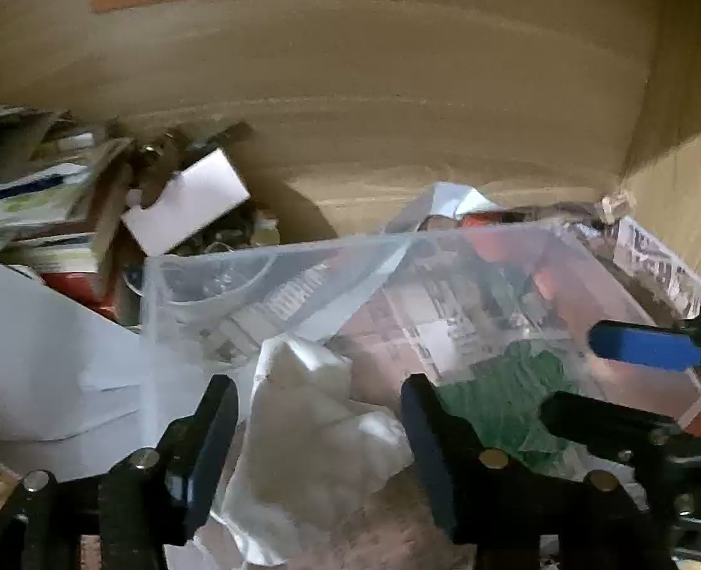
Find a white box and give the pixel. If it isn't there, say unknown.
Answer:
<188, 201>
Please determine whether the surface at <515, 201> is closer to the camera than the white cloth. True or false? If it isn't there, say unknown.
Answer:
false
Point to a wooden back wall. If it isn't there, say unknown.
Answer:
<384, 87>
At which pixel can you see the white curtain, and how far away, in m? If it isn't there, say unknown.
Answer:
unknown
